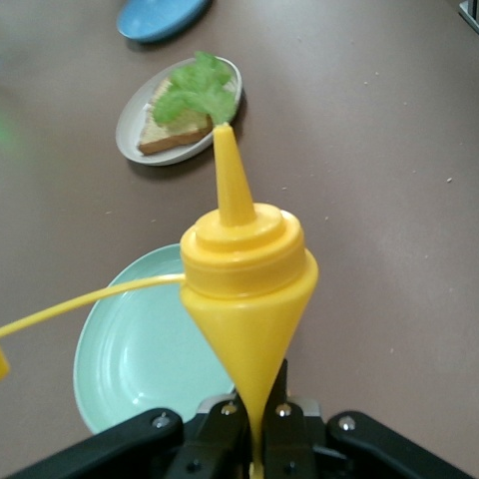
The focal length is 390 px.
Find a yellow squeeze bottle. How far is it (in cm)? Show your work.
Location: (249, 266)
Opposite edges: (182, 285), (300, 318)
Apparent size = √((300 − 182)² + (318 − 285)²) = 123 px
Actual size ≈ 3.8 cm
Depth = focal length × actual size ÷ apparent size = 390 × 3.8 ÷ 123 = 12.0 cm
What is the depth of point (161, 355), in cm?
38.3
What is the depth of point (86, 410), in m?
0.357
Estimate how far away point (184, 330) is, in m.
0.388
